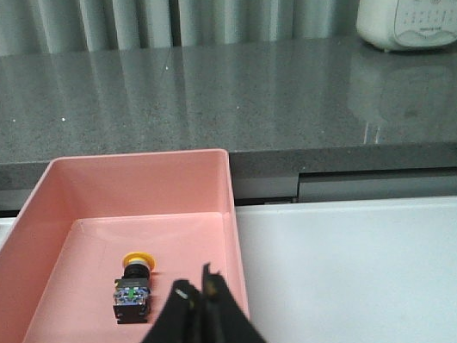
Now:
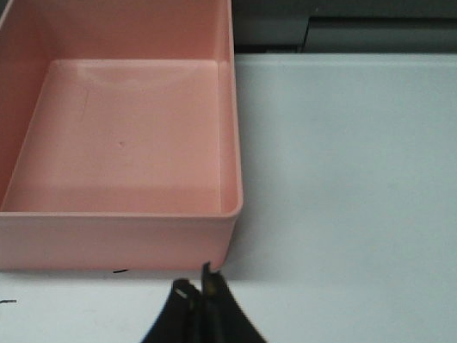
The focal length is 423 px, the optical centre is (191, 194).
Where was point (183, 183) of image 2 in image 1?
hidden
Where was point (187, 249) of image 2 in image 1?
out of view
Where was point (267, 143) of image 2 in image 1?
[272, 283]
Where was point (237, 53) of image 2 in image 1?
[238, 205]
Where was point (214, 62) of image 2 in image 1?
[219, 213]
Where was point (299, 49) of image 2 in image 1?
[294, 200]
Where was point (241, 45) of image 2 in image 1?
[241, 199]
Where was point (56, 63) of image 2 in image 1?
[78, 222]
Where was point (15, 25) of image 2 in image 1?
[45, 191]
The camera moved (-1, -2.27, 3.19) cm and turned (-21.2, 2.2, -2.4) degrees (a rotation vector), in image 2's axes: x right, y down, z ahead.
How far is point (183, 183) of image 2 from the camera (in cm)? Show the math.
Match in image 1: hidden, so can't triangulate
Estimated depth: about 44.1 cm
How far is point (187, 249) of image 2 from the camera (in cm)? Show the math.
Match in image 1: out of view, so can't triangulate
Estimated depth: about 34.5 cm
